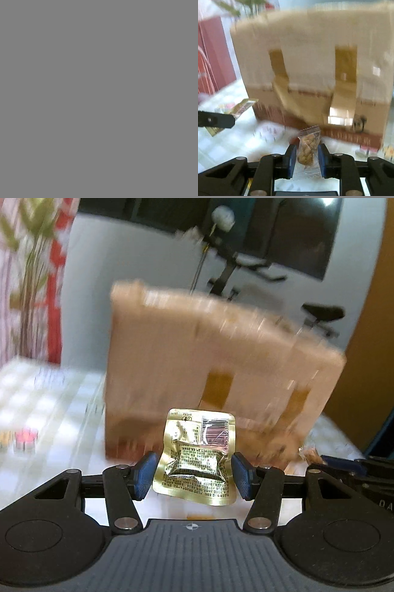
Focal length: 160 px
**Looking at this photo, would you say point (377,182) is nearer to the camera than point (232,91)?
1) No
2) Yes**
2)

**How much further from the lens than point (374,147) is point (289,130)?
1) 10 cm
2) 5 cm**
1)

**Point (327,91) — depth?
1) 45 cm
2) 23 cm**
2)

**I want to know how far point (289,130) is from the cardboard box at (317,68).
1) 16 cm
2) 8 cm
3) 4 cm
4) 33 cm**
1)

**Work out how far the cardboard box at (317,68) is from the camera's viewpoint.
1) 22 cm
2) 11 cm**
1)

